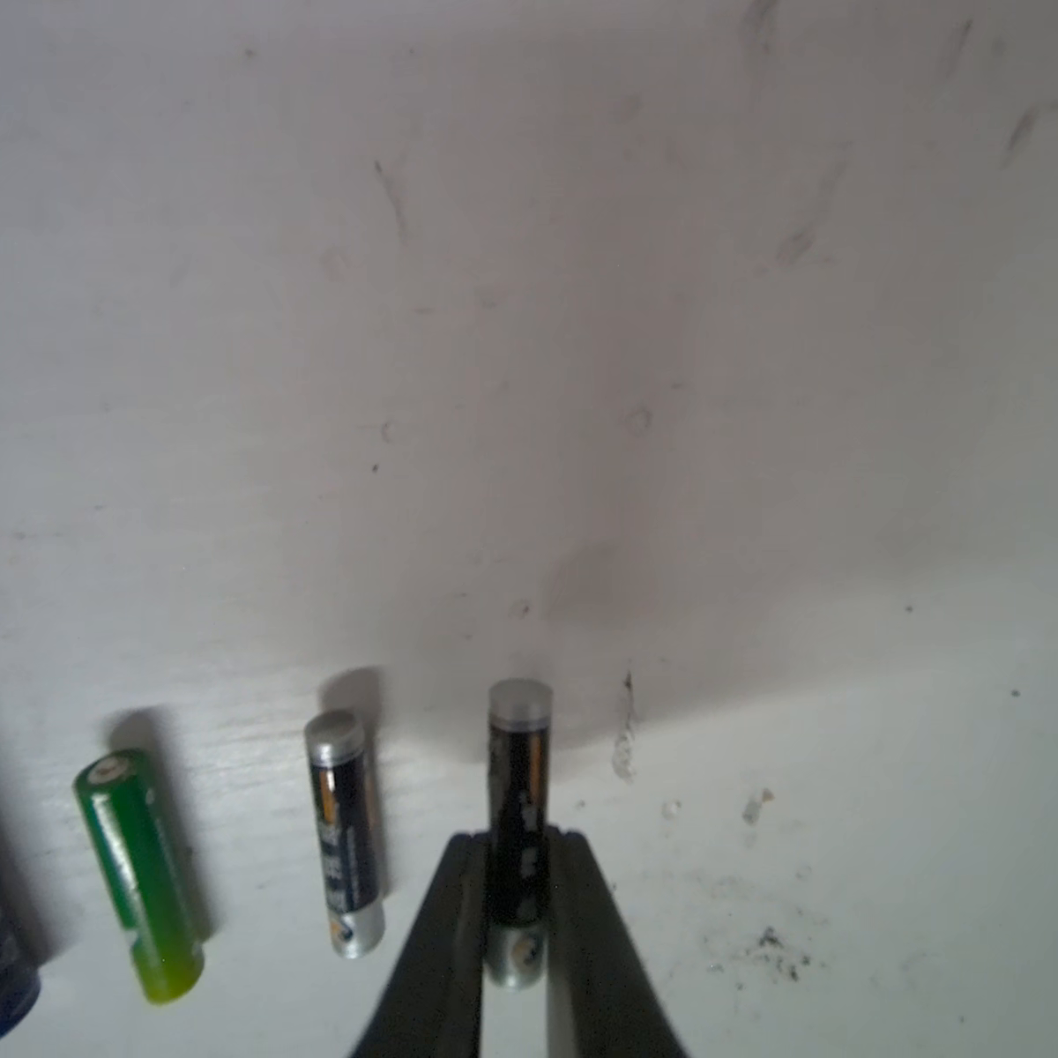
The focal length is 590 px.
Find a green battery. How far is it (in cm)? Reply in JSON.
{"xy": [116, 784], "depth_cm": 9.3}
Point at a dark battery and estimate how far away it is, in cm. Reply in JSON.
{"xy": [517, 901], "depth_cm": 8.7}
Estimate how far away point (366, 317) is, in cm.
8.7
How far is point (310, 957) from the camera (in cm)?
11.6
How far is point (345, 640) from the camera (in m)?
0.10
